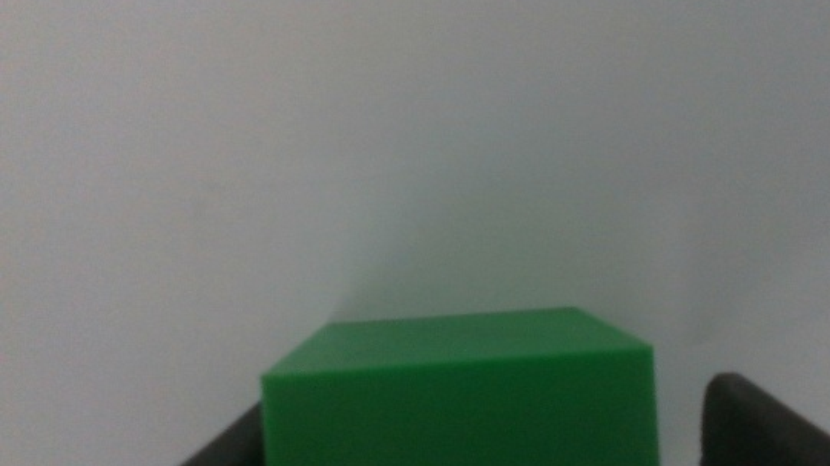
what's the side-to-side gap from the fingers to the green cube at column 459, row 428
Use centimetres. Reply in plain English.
My estimate is 0.8 cm to the left.
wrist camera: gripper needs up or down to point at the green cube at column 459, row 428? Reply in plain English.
Should be up.
